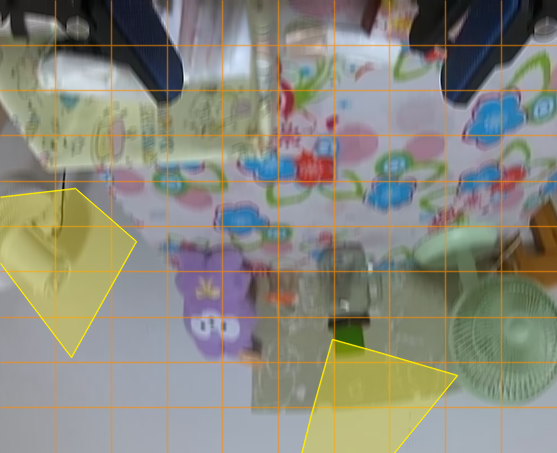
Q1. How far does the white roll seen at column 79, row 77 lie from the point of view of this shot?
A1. 19.6 cm.

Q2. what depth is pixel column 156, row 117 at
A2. 24.8 cm.

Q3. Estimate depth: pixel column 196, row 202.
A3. 46.5 cm.

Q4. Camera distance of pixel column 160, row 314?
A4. 69.5 cm.

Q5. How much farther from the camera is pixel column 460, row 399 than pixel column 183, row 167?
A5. 15.9 cm.

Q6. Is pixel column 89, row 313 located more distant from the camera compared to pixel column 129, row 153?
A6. Yes.

